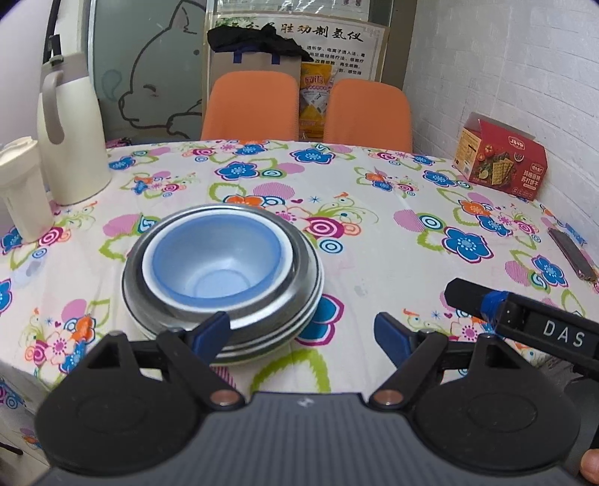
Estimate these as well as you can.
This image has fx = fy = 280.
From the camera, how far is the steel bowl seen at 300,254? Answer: 20.9 cm
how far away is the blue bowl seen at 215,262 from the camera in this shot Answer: 23.9 cm
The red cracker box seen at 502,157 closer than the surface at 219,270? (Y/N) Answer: N
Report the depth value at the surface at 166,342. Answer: 8.2 cm
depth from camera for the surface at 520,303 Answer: 9.5 cm
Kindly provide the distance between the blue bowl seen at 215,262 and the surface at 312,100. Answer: 125.6 cm
